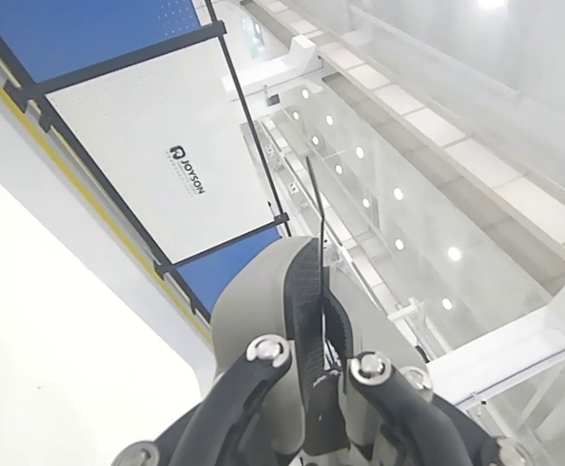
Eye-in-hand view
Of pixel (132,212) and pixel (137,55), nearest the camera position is pixel (137,55).
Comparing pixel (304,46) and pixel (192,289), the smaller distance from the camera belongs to pixel (192,289).
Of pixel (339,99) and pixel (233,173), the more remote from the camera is pixel (339,99).
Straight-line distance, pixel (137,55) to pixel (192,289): 1.87 m.
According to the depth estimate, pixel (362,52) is 5.54 m from the camera.
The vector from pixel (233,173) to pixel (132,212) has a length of 0.72 m.
